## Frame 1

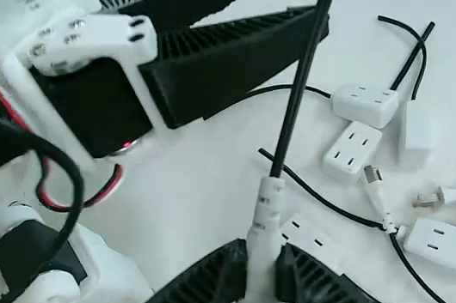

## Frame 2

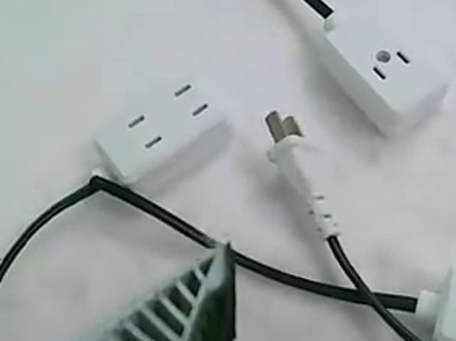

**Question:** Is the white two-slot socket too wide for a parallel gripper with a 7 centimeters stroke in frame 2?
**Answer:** nope

